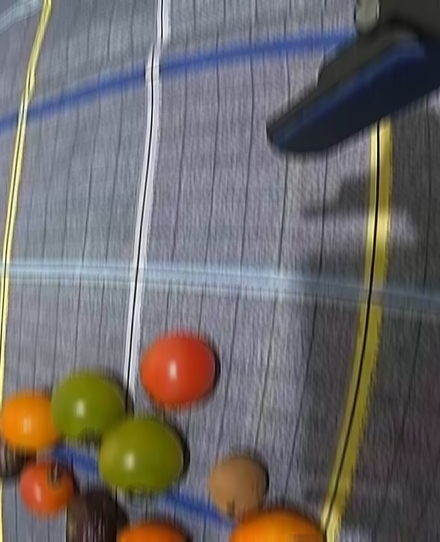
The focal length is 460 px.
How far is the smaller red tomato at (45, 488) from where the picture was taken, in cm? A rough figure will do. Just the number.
21
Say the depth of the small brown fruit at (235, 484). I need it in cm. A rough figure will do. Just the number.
16
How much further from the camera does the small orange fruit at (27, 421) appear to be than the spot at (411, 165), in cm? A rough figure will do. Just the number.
5
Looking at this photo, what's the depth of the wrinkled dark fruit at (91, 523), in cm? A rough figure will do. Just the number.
19
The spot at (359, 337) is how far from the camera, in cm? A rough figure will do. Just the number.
16
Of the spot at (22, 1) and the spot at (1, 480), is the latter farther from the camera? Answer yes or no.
no
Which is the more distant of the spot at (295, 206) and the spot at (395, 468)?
spot at (295, 206)
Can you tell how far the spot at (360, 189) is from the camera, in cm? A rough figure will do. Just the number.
17
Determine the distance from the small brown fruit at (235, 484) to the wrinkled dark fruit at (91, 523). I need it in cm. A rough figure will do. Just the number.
8
